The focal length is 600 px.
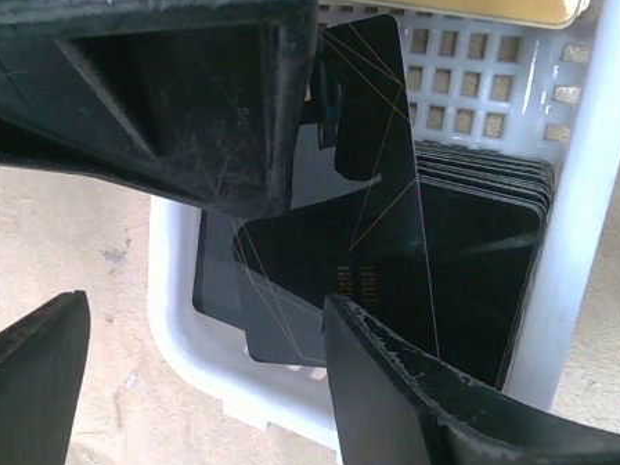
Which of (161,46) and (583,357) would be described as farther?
(583,357)

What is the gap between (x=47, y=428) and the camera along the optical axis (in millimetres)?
107

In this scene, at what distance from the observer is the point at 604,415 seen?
16.5 cm

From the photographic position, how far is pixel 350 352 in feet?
0.380

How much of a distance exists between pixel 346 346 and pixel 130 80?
68 mm

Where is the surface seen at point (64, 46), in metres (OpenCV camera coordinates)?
(-0.028, -0.021, 0.064)

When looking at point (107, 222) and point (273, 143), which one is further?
point (107, 222)

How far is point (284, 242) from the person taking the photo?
15.7 cm

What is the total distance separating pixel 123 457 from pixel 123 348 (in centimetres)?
5.2

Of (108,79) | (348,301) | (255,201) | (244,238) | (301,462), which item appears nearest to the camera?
(108,79)

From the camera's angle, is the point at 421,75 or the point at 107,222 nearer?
the point at 421,75

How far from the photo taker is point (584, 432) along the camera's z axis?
0.075 meters

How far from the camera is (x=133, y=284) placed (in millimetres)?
229

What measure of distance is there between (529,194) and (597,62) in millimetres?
29

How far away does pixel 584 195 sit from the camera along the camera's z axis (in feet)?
0.388

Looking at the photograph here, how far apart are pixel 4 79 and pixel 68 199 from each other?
0.172 metres

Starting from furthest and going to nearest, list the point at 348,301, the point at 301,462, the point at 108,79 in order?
the point at 301,462 → the point at 348,301 → the point at 108,79

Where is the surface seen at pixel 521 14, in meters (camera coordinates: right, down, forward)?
(0.042, -0.044, 0.123)

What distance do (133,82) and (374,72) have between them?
73mm

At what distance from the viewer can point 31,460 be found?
98 mm

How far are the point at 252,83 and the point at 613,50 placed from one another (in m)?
0.071

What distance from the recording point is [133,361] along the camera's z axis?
0.782ft

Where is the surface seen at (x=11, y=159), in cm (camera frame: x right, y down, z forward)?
(-4.5, -1.1, 8.5)
